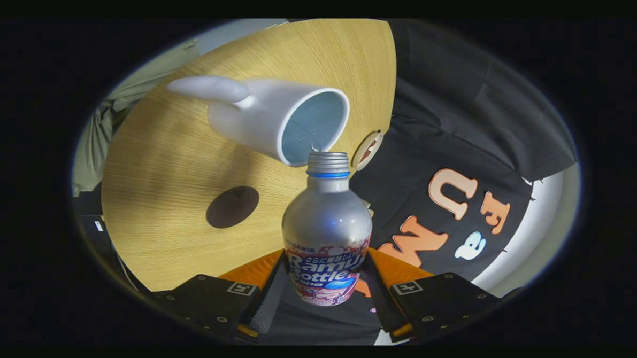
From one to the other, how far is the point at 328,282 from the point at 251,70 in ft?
0.722

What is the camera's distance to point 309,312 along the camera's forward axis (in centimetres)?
65.0

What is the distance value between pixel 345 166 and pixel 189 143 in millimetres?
138

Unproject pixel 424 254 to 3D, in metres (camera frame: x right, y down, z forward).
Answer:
(0.536, 0.431, 0.660)

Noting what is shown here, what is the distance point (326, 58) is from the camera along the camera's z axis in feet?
0.588

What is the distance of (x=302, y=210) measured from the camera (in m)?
0.106

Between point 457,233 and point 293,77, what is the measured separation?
0.995 m

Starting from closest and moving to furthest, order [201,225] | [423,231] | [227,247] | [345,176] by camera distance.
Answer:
[345,176]
[201,225]
[227,247]
[423,231]

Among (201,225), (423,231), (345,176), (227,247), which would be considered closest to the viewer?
(345,176)

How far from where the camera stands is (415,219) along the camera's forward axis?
0.701 metres

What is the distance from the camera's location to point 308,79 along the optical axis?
18.8 centimetres

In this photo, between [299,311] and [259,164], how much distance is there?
0.968m

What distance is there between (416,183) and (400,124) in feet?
1.133

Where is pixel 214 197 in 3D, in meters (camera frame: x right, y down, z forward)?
(-0.130, 0.025, 0.185)

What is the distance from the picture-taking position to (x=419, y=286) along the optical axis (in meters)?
0.062

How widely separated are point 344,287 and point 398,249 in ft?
2.472

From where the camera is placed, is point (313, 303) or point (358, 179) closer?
point (313, 303)

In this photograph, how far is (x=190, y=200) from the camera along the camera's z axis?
0.153 meters

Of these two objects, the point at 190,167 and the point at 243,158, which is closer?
the point at 190,167

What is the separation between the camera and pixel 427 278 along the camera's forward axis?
0.221 feet

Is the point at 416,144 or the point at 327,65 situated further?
the point at 416,144

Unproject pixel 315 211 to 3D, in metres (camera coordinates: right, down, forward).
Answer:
(-0.002, 0.023, 0.102)

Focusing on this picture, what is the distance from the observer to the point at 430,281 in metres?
0.063
